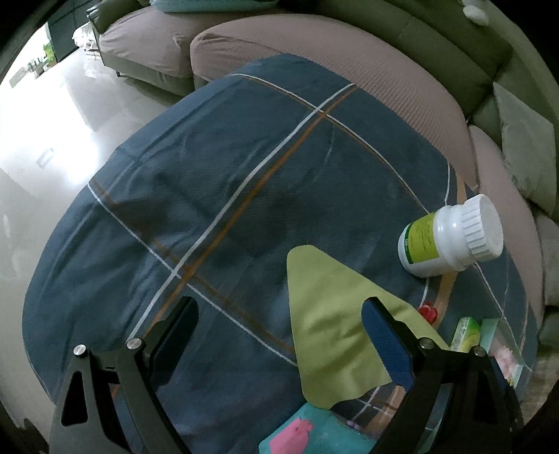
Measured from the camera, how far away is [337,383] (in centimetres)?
14.2

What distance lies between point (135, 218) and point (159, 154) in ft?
0.19

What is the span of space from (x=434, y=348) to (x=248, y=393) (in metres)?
0.13

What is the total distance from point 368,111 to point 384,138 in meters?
0.05

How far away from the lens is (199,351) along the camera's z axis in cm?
13.0

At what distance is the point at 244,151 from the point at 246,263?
0.09 meters

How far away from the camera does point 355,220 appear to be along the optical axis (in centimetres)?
18.1

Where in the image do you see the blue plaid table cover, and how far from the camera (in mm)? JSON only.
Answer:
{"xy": [227, 196], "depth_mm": 157}

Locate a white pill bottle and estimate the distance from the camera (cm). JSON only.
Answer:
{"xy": [451, 238], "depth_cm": 12.7}

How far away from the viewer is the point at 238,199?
0.16m

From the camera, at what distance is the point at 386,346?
0.08 metres

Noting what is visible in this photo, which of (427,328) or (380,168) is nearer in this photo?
(427,328)

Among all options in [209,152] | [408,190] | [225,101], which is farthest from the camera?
[408,190]

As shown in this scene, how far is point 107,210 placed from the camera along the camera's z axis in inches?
5.31

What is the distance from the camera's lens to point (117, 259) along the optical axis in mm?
132

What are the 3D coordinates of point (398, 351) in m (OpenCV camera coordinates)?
(0.048, 0.045, 0.068)

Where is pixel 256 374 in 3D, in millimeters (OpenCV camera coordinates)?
(-16, 97, 133)

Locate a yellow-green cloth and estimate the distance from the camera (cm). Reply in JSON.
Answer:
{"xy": [332, 321], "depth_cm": 15.3}

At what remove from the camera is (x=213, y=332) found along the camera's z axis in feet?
0.45
